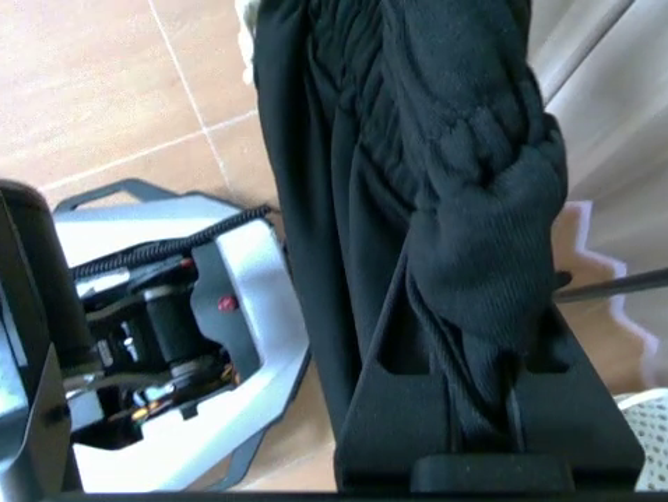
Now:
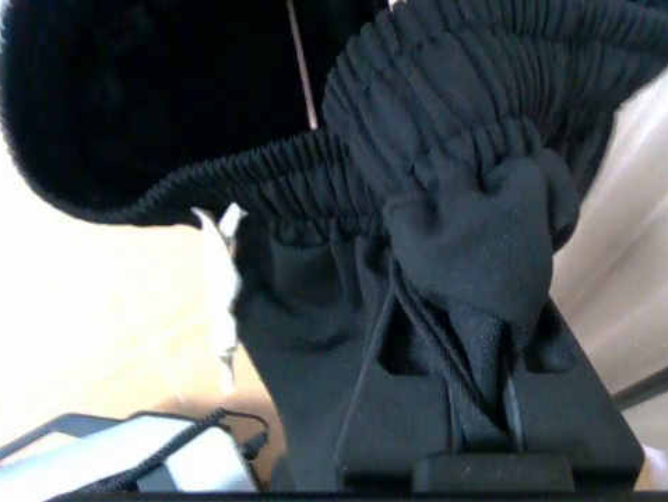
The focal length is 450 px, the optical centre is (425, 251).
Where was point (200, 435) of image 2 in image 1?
[246, 224]
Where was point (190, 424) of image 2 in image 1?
[238, 212]
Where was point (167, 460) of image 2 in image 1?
[217, 237]
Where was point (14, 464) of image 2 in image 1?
[87, 211]
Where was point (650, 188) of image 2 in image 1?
out of view
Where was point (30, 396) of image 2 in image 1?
[98, 156]
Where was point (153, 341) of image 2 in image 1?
[208, 129]
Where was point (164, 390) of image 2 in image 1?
[216, 177]
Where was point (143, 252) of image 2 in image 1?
[202, 34]
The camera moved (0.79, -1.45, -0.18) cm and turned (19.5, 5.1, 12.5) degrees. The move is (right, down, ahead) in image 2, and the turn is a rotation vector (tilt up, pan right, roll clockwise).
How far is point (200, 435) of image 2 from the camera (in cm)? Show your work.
In image 1: (246, 224)
Lens distortion: small
Without the rotation = (246, 224) rotated by (-19.5, -5.1, -12.5) degrees = (202, 431)
Disparity in y = 431 - 435 = -4 px, too small to triangulate
Depth ≈ 72.0 cm
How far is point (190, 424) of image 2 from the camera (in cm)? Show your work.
In image 1: (238, 212)
Lens distortion: small
Without the rotation = (238, 212) rotated by (-19.5, -5.1, -12.5) degrees = (192, 419)
Disparity in y = 419 - 424 = -5 px, too small to triangulate
Depth ≈ 72.6 cm
